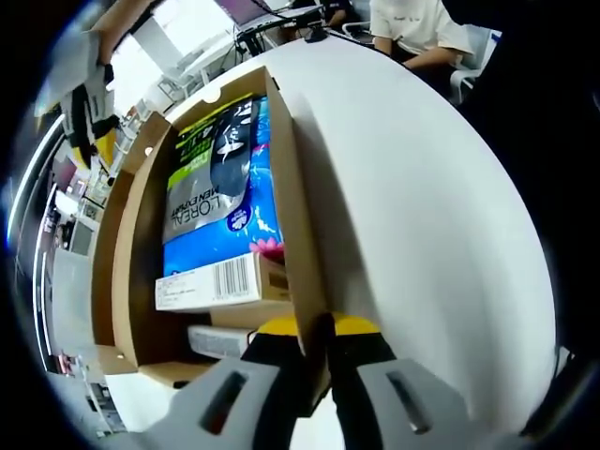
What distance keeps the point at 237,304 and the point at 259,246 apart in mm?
42

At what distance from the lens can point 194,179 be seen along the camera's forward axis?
16.4cm

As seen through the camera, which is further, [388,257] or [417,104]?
[417,104]

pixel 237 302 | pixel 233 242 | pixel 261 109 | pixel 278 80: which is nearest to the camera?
pixel 237 302

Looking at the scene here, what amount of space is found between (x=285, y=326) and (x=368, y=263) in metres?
0.090

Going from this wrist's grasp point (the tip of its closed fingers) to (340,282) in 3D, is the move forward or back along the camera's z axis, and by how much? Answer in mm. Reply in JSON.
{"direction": "forward", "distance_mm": 31}

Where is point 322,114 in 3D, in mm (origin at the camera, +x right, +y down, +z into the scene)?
(13, -150, 231)

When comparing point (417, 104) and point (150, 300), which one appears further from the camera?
point (417, 104)

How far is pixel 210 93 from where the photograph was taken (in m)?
0.420

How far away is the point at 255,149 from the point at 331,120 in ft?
0.386

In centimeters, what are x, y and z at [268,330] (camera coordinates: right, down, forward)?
(-2.1, 5.0, 8.5)

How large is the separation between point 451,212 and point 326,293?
5.21 inches

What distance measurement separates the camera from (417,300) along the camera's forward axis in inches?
5.18

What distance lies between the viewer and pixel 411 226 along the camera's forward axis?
0.153 m

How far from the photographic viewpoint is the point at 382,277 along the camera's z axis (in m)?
0.147

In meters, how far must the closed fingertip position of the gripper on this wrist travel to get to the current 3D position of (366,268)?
0.057

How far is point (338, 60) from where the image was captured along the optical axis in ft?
0.946

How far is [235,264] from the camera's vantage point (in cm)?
11.8

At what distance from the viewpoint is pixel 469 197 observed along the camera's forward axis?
5.63 inches

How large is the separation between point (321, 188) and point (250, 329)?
0.481ft

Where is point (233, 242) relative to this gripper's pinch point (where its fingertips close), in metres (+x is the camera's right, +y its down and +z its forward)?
(-0.054, -0.040, 0.010)

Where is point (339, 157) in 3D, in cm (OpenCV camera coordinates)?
(2.9, -7.4, 19.8)

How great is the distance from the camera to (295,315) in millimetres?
80

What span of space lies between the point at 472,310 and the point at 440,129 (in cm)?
19.5

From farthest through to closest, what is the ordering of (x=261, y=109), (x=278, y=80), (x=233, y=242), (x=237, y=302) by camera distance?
(x=278, y=80), (x=261, y=109), (x=233, y=242), (x=237, y=302)

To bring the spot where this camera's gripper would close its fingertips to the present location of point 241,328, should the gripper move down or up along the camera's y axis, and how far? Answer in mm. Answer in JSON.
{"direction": "down", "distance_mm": 39}
